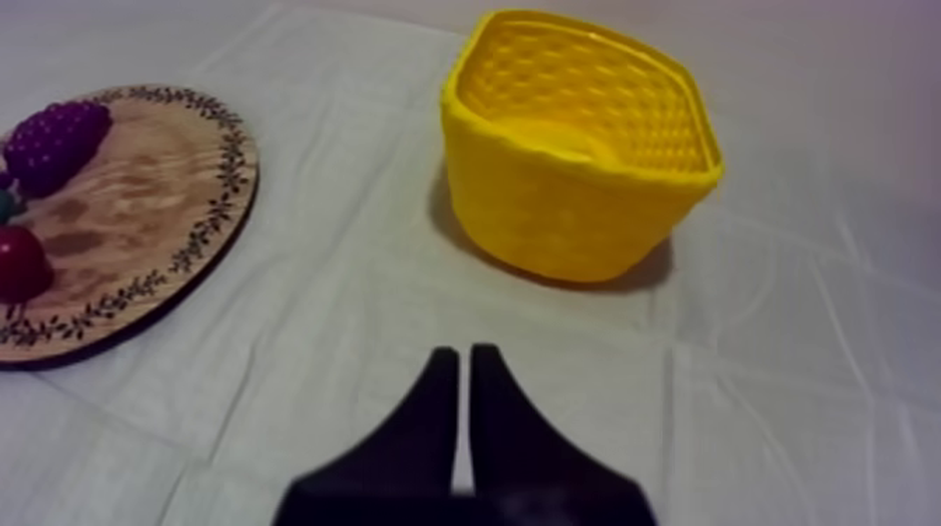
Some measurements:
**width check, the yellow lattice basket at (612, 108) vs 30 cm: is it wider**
No.

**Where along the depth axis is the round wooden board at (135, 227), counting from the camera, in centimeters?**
31.9 cm.

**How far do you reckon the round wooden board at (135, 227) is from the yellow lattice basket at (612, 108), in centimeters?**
40.1 cm.

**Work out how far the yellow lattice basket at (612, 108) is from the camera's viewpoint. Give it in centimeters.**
46.5 cm.

